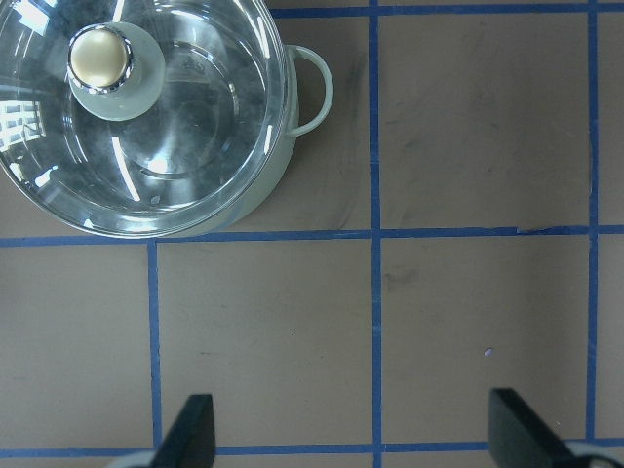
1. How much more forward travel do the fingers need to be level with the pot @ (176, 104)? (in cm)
About 28.3 cm along the axis.
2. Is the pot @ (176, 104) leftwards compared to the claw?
Yes
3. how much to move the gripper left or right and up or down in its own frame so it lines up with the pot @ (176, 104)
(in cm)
Move the gripper 14.3 cm left and 15.5 cm up.
